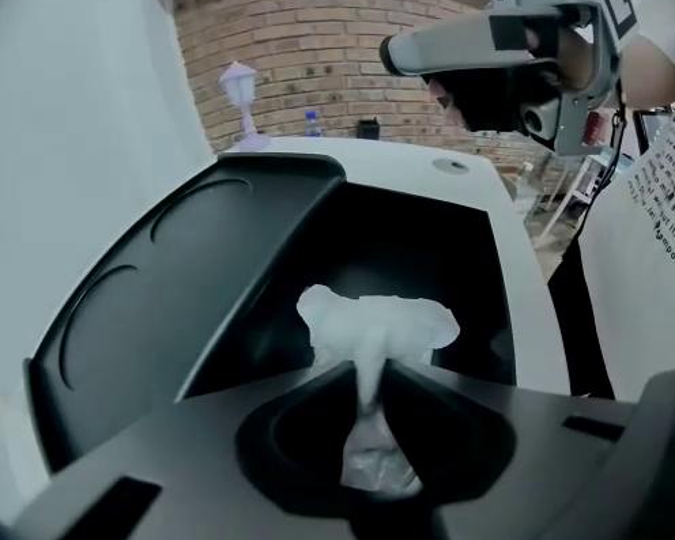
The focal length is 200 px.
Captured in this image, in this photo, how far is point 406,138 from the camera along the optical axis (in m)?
1.062

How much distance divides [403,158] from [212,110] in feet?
3.365

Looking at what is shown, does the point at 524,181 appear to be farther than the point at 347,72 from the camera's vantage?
Yes

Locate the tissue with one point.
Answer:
(377, 324)

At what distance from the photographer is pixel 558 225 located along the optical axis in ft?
4.059

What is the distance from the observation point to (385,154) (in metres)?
0.395

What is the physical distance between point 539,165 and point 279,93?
85.58 inches

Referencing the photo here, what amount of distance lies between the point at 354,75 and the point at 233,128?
2.176ft

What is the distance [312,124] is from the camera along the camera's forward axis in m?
0.851

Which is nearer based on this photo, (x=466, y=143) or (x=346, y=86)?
(x=346, y=86)

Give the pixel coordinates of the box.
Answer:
(425, 241)

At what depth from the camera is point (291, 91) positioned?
806mm

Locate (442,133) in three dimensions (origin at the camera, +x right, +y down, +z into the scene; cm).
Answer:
(65.0, -87.9, 104.8)

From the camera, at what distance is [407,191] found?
0.298 m

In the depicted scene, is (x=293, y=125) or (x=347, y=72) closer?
(x=347, y=72)

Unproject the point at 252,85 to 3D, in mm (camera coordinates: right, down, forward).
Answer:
(-200, -393, 344)

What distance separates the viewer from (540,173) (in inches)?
46.88

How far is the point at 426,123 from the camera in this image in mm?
991

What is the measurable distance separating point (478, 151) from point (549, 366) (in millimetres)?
1648
